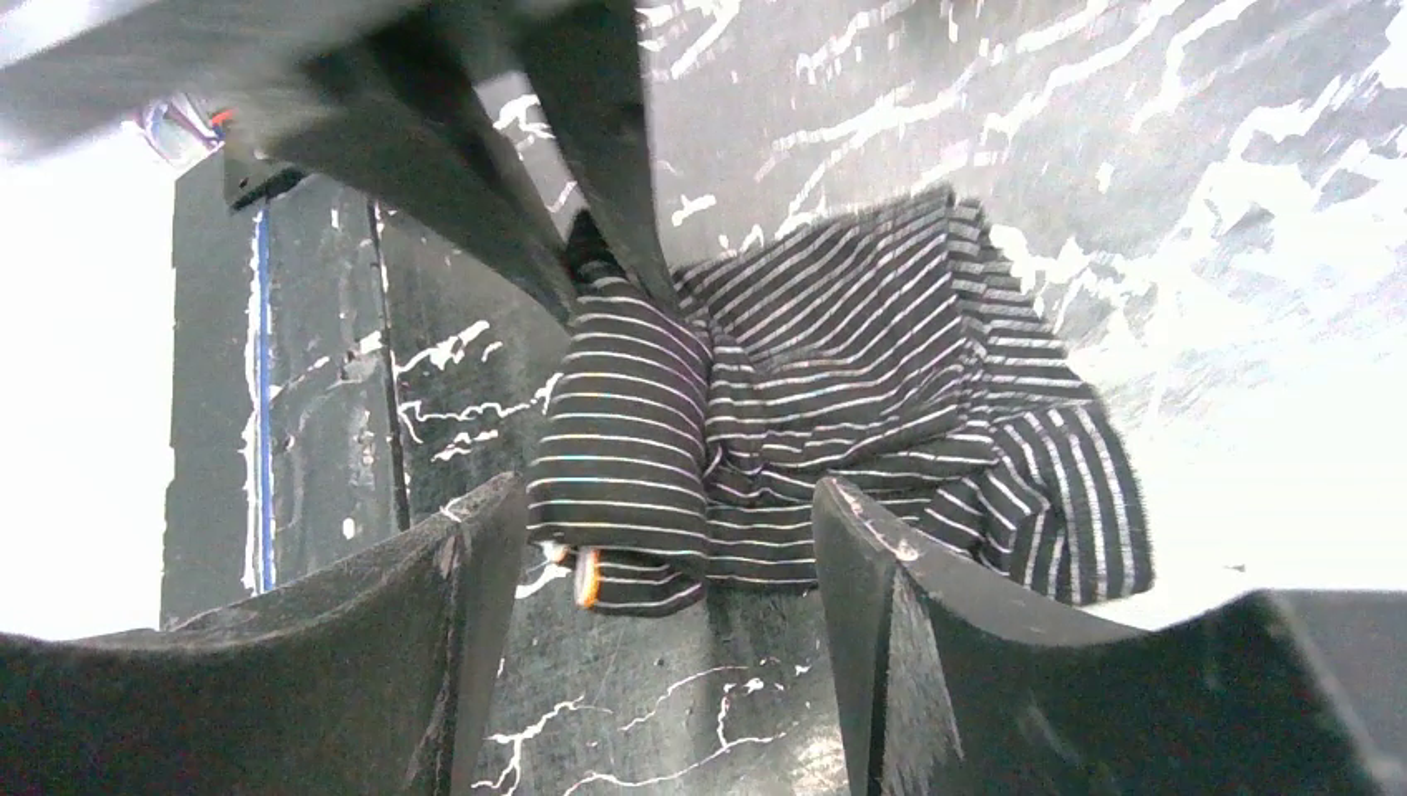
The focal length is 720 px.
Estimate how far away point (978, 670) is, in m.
0.064
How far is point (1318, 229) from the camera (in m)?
0.170
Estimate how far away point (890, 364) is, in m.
0.186
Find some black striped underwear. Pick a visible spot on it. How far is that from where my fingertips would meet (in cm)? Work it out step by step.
Where the fingertips would meet: pixel (666, 490), depth ≈ 14.9 cm
Black striped underwear: pixel (856, 360), depth ≈ 19.0 cm
Ahead = object depth - fingertip depth = 19.0 - 14.9 = 4.1 cm
Right of the fingertips ≈ 4.8 cm
Down from the fingertips ≈ -2.9 cm
Total distance = √(ahead² + right² + down²) = √(4.1² + 4.8² + (-2.9)²) = 6.9 cm
